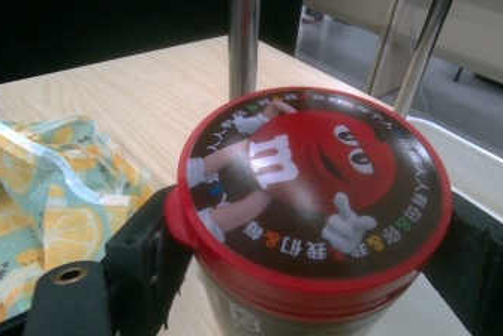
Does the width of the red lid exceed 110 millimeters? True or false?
false
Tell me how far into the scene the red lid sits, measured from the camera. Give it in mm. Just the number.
72
